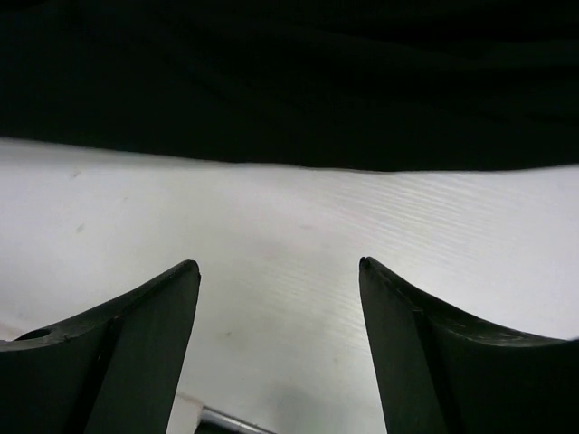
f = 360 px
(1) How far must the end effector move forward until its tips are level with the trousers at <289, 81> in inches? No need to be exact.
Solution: Approximately 6 in
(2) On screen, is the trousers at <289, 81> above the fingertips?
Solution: Yes
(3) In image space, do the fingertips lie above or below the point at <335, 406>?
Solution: Above
